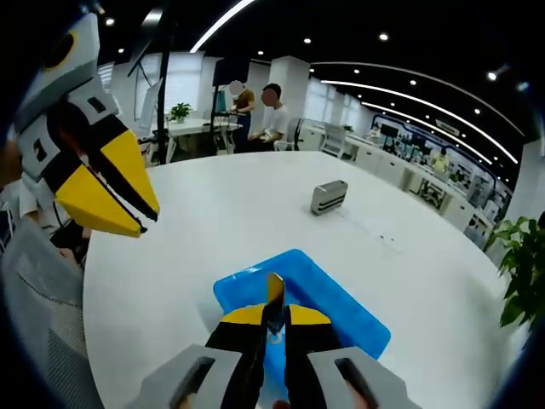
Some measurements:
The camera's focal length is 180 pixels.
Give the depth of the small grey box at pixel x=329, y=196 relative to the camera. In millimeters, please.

404 mm

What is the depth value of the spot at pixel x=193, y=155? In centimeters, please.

226.1 cm

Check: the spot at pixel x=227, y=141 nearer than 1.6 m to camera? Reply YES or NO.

NO

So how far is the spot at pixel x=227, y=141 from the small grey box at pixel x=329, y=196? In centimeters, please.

203.2 cm

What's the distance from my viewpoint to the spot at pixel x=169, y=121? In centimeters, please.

230.8 cm

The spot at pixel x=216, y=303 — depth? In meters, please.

0.202 m

